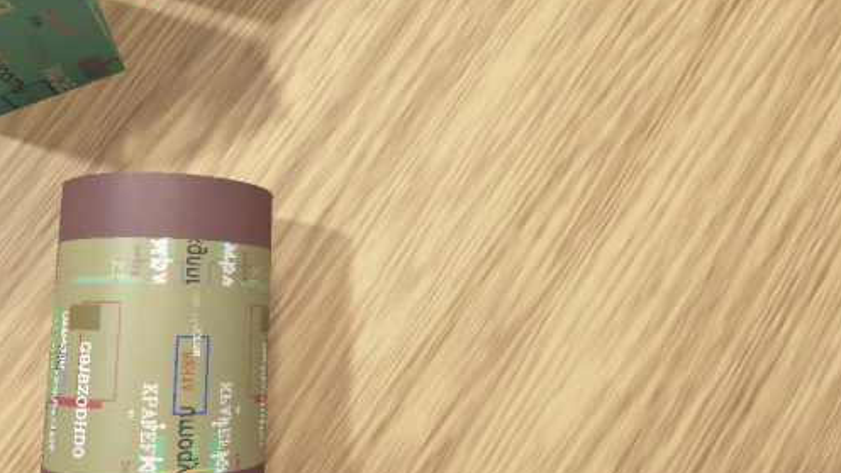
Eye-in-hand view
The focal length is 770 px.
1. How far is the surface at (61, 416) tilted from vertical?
45 deg
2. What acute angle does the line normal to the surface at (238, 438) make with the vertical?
51 deg
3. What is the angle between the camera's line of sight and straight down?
13 deg
